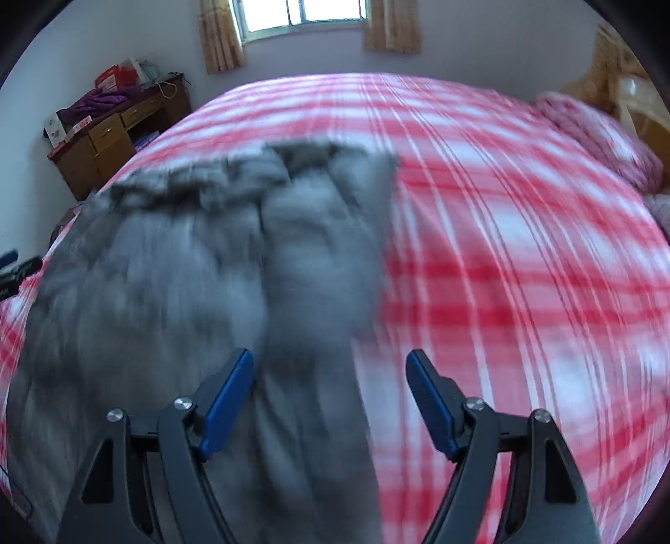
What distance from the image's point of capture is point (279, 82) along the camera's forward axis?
797mm

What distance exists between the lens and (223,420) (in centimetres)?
7.4

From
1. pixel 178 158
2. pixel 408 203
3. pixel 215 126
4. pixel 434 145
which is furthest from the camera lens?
pixel 215 126

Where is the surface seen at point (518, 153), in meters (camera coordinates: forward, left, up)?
(0.297, -0.320, 0.222)

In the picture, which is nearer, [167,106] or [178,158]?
[178,158]

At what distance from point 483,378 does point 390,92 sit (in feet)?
2.374

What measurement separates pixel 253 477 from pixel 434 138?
0.430 metres

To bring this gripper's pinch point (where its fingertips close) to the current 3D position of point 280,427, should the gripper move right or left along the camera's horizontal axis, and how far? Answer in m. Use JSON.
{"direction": "left", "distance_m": 0.021}

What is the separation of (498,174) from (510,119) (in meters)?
0.426

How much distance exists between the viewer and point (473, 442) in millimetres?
54

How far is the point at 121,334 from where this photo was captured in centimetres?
13.4

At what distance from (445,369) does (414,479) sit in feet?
0.216

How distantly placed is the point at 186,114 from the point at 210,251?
2313 millimetres

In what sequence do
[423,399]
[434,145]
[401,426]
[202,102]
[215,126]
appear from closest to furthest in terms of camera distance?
[423,399]
[401,426]
[434,145]
[215,126]
[202,102]

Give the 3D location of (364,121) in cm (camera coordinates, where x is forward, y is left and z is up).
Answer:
(36.6, -6.3, 27.6)

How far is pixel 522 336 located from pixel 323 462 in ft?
0.484

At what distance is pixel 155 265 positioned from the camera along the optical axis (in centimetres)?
16.8

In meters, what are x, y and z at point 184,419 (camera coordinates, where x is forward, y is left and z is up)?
(0.063, 0.045, -0.042)

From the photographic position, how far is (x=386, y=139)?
312 millimetres

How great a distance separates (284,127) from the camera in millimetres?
380

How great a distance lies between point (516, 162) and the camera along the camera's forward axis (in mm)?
276

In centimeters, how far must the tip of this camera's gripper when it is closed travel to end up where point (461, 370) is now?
7.9

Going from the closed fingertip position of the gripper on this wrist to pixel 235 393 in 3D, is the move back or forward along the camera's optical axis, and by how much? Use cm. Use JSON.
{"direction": "back", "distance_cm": 4.2}

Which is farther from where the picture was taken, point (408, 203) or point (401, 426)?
point (408, 203)

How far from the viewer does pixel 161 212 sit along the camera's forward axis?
0.229m

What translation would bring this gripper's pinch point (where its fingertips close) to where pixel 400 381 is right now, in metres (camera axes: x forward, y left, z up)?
(0.003, -0.040, -0.017)

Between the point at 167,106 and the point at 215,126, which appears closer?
the point at 215,126
